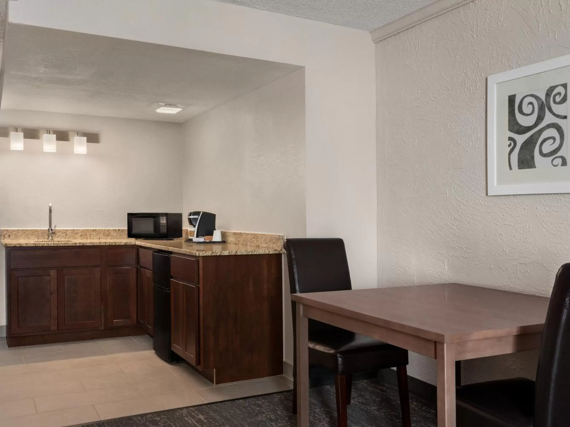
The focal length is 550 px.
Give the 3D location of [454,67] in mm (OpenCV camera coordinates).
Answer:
(918, -789, 2928)

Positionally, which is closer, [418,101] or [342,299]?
[342,299]

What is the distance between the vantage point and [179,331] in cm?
362

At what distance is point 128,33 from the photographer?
284cm

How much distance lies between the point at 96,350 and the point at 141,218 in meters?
1.26

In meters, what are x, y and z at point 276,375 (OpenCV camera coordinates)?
(-0.06, 1.04, 3.50)

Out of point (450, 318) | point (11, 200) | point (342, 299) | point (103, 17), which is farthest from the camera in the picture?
point (11, 200)

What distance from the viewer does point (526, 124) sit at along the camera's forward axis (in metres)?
2.50

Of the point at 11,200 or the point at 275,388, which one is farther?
the point at 11,200

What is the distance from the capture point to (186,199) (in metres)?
5.55

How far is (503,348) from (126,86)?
316cm

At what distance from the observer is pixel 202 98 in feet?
14.1

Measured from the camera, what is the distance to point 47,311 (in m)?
4.52

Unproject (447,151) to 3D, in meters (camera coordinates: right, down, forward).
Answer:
(0.89, -0.34, 2.98)

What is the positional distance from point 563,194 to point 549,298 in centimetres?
54

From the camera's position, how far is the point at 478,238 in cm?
280

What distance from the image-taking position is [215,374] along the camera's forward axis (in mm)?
3317

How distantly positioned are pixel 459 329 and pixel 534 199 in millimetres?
1130

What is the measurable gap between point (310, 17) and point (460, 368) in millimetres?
2159

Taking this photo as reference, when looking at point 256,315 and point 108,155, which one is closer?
point 256,315

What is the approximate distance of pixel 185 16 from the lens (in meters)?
2.97

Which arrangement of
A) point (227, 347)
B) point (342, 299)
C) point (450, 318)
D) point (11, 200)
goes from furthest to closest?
point (11, 200)
point (227, 347)
point (342, 299)
point (450, 318)

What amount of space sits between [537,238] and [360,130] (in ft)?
4.59
